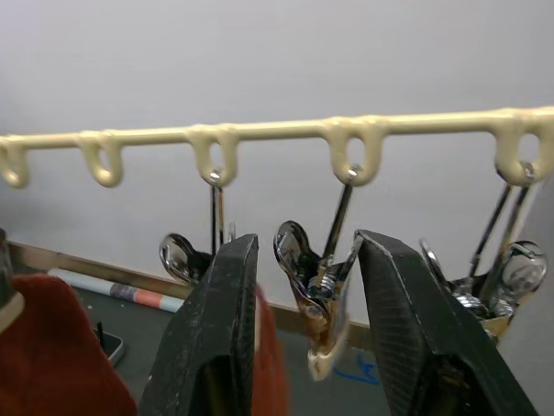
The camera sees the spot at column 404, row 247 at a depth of 3 inches.
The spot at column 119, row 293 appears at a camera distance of 43 inches.
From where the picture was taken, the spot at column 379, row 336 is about 3 inches away.
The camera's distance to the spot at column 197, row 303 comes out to 3 inches.
